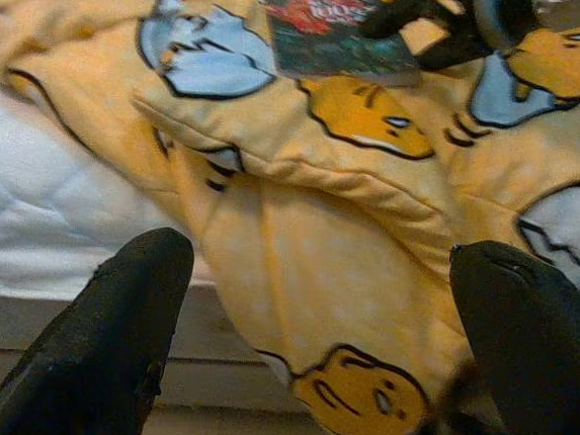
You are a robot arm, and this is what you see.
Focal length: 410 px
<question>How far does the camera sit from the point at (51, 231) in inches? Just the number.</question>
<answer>15.1</answer>
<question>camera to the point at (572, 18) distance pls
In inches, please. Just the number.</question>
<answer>10.9</answer>
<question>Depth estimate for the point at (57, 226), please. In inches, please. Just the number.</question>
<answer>15.0</answer>
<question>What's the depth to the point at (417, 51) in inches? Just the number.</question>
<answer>15.9</answer>
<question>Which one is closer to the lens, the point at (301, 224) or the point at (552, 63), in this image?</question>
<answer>point at (301, 224)</answer>
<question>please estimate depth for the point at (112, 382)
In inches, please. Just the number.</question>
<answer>2.5</answer>
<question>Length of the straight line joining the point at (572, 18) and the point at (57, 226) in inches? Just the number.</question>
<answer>17.3</answer>
